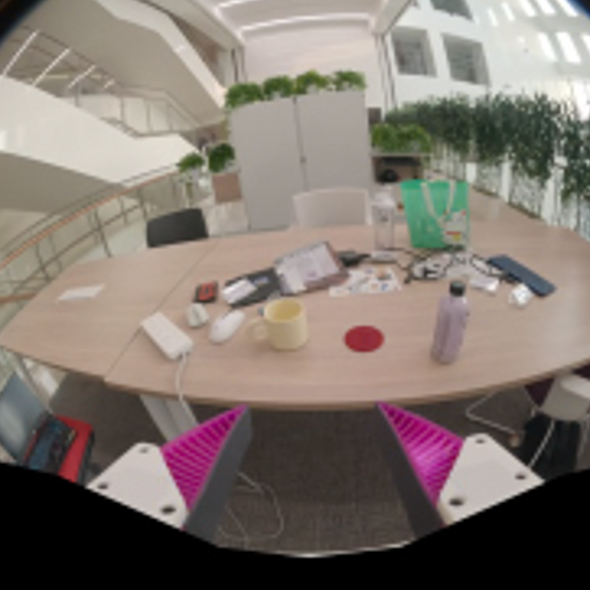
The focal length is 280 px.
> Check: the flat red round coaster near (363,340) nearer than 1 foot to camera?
No
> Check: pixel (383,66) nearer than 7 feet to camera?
No
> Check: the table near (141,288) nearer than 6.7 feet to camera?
Yes
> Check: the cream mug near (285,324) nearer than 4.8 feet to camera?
Yes
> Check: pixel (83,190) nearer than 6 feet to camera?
No
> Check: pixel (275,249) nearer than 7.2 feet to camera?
Yes
